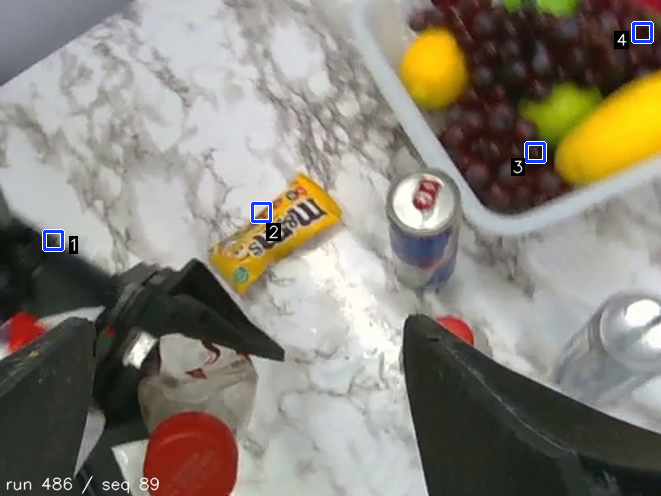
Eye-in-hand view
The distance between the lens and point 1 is 31.5 cm.
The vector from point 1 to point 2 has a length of 29.3 cm.
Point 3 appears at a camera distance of 52.9 cm.
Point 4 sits 53.0 cm from the camera.
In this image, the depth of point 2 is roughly 59.5 cm.
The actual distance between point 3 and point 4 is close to 13.0 cm.
